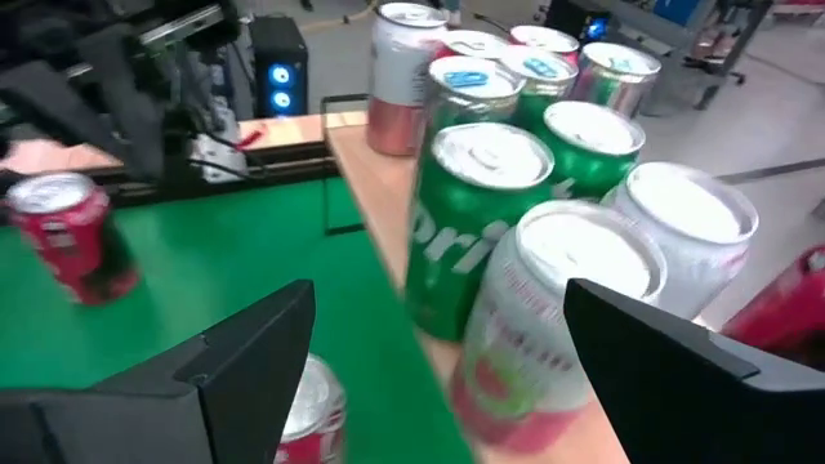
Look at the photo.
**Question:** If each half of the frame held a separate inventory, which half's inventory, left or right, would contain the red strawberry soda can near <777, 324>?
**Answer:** right

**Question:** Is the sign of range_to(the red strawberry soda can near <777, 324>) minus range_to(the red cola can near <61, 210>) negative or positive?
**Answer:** negative

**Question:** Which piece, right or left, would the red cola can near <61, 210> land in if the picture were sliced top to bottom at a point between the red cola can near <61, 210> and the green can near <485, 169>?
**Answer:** left

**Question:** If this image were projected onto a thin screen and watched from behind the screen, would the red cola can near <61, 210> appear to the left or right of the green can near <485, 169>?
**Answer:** right

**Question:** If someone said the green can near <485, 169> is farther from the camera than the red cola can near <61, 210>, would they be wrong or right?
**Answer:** wrong

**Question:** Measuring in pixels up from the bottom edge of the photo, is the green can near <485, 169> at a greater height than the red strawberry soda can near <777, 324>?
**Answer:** yes

